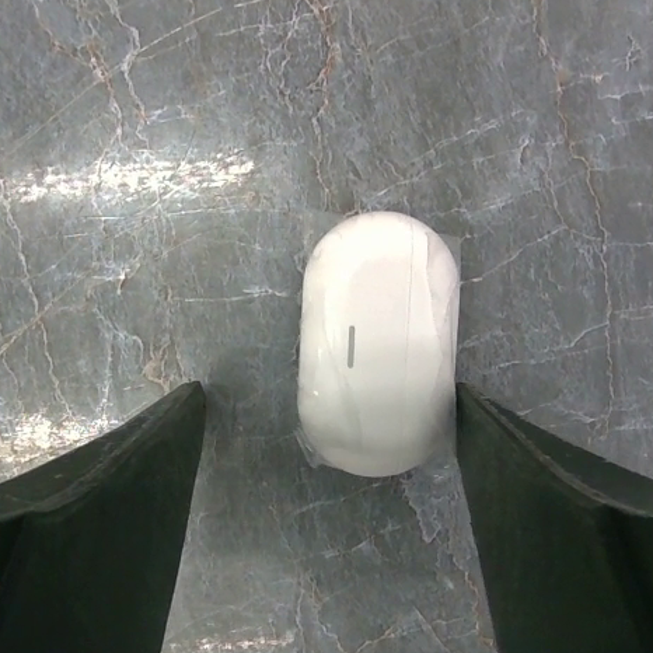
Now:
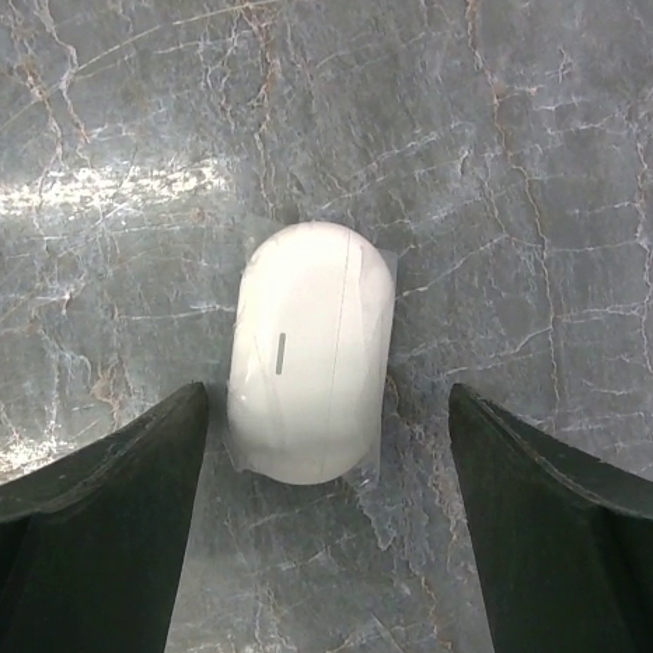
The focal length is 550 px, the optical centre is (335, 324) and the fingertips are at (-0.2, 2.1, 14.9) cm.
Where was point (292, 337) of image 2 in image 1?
[361, 329]
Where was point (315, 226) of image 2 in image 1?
[376, 216]
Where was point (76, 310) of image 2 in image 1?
[130, 290]
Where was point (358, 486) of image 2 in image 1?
[404, 478]
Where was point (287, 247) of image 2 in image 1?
[352, 239]
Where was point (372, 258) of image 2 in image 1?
[437, 247]
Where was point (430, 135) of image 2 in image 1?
[490, 122]
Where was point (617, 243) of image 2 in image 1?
out of view
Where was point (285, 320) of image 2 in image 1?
[353, 312]
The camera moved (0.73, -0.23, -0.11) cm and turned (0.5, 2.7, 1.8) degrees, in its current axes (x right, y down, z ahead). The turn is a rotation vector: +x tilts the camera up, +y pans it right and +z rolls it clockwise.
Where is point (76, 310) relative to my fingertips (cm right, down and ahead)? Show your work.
Match in image 1: (130, 290)
Lens distortion: small, but the parallax is too slight for a reliable depth
Depth ≈ 15.0 cm
Right of the camera = (x − centre x) × depth ÷ focal length = (76 − 335) × 15.0 ÷ 550 = -7.1 cm
Down from the camera = (y − centre y) × depth ÷ focal length = (310 − 324) × 15.0 ÷ 550 = -0.4 cm
From the fingertips = (right, down, depth) − fingertips = (-7.1, -0.4, 15.0) − (-0.2, 2.1, 14.9) = (-6.9, -2.5, 0.1) cm
Would the fingertips close on that exact spot? no
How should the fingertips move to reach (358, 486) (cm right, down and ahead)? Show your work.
Match in image 1: (404, 478)
Lens distortion: small
Without the rotation = (404, 478) rotated by (-0.5, -2.7, -1.8) degrees = (383, 481)
Disparity in x = 383 − 358 = 25 px
Pixels from centre = 383 − 335 = 48 px
Depth = (focal length × move right − pixels from centre × move ahead) ÷ disparity = (550 × 0.73 − 48 × (-0.11)) ÷ 25 = (401.5 − (-5.28)) ÷ 25 = 406.78 ÷ 25 = 16.3 cm
Right of the camera = (x − centre x) × depth ÷ focal length = (358 − 335) × 16.3 ÷ 550 = 0.7 cm
Down from the camera = (y − centre y) × depth ÷ focal length = (486 − 324) × 16.3 ÷ 550 = 4.8 cm
From the fingertips = (right, down, depth) − fingertips = (0.7, 4.8, 16.3) − (-0.2, 2.1, 14.9) = (0.9, 2.7, 1.4) cm
Would the fingertips close on that exact spot? no
